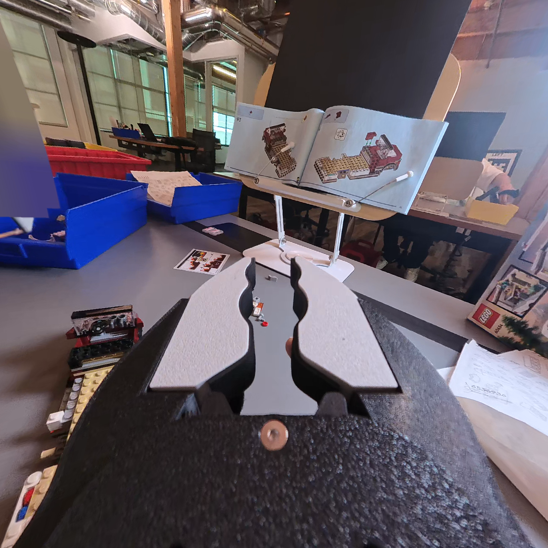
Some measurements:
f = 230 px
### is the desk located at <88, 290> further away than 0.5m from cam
no

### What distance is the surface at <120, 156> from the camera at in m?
0.898m.

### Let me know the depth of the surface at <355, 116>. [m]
0.346m or so.

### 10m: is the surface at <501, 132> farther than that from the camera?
no

